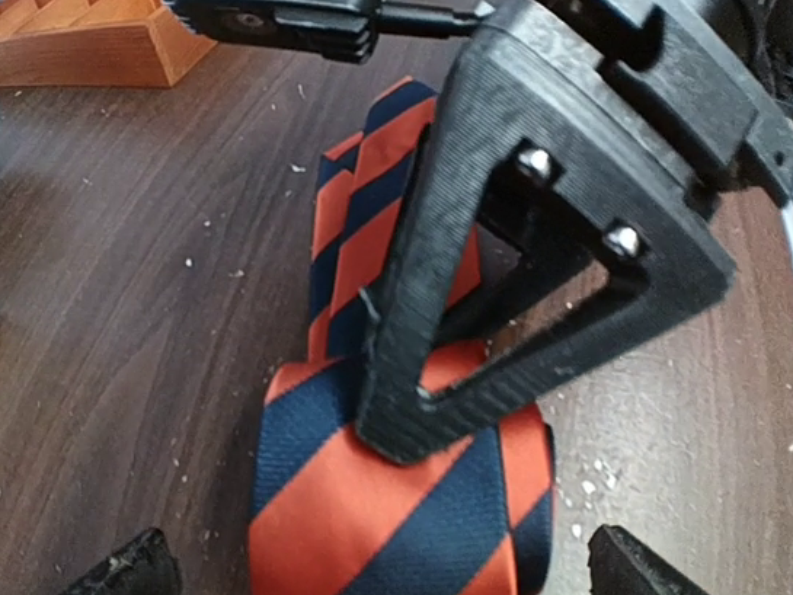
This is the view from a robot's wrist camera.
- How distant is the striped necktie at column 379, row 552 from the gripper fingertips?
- 0.003 m
